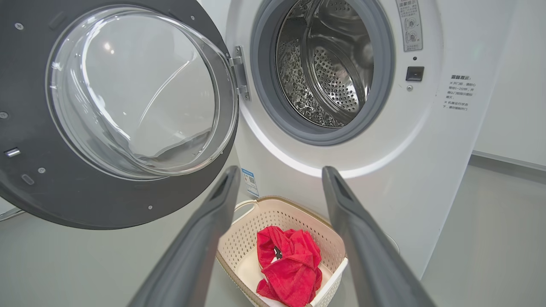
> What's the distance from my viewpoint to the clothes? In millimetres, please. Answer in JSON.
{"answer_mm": 423}
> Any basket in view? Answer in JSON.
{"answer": true}
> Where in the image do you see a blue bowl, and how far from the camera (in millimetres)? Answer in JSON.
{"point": null, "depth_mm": null}
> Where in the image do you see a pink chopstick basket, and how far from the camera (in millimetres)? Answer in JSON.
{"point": null, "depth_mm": null}
